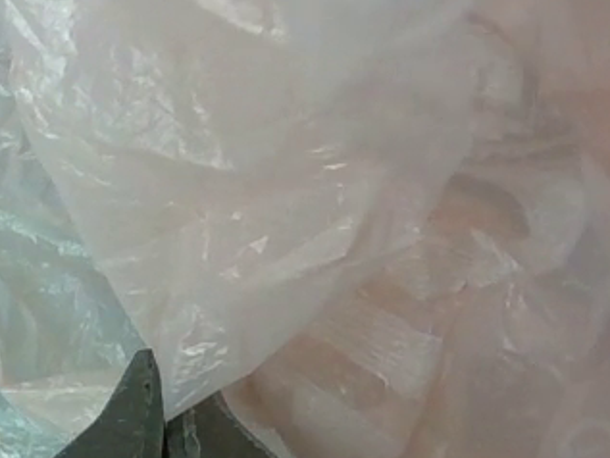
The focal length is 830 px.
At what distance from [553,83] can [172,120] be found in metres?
0.098

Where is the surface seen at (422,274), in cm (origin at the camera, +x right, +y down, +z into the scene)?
(2.7, 1.1, 20.1)

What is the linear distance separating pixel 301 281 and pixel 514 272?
6.7 centimetres

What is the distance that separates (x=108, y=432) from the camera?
0.099m

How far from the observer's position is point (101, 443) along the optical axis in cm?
9.5

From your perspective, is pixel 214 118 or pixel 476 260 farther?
pixel 476 260

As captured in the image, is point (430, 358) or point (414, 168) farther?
point (430, 358)

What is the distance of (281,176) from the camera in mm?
164

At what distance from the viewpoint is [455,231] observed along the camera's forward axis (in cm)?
20.3

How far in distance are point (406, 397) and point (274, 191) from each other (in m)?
0.066

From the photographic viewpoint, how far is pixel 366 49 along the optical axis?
0.168 meters

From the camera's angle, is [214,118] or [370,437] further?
[370,437]

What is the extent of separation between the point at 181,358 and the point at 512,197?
0.103 m

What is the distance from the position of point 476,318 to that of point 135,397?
0.110 metres

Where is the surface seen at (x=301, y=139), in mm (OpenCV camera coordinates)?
(-1, -17, 165)

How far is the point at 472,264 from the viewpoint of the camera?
204 millimetres

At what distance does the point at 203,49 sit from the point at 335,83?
2.7cm

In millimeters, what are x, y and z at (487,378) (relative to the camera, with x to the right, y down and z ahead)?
(42, 36, 204)

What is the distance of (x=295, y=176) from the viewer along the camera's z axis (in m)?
0.165

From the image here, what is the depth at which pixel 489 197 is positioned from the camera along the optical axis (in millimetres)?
204

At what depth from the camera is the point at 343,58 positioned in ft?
0.545
